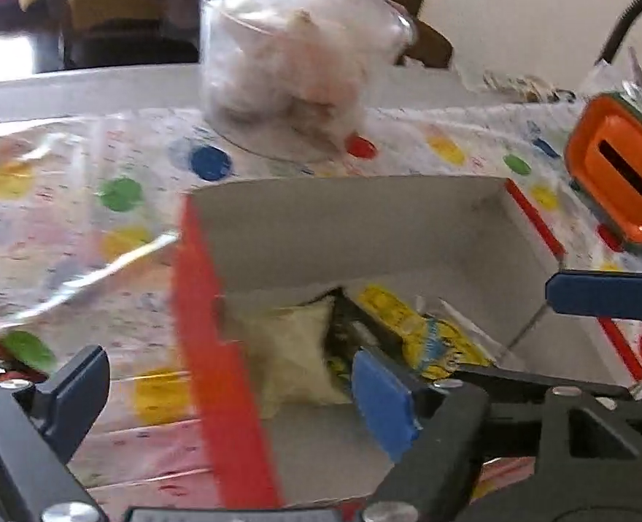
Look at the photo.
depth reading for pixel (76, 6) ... 169.1 cm
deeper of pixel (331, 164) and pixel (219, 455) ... pixel (331, 164)
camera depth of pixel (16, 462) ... 6.7 cm
